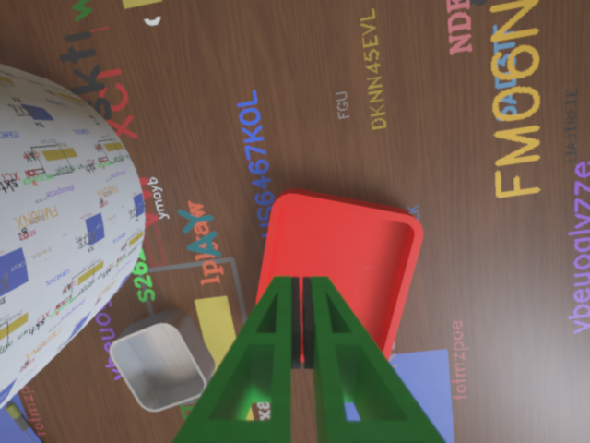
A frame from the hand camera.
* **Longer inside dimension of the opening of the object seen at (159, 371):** 6.4 cm
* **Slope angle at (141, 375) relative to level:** 89°
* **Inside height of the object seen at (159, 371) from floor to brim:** 2.3 cm
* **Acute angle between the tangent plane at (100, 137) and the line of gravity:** 5°
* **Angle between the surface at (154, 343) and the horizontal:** 0°
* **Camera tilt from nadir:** 15°
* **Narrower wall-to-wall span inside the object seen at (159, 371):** 5.7 cm
